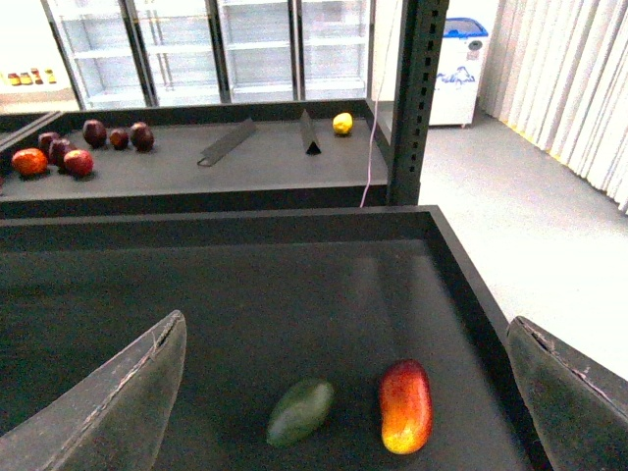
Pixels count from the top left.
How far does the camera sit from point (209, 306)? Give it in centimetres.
Depth: 68.3 centimetres.
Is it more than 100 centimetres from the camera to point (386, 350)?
no
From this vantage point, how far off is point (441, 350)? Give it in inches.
I'd estimate 23.3 inches.
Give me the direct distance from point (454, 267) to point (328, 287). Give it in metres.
I get 0.227 metres.
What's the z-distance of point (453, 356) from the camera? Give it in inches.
Close to 22.8 inches.
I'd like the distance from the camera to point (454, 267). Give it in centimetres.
68.2 centimetres or so.
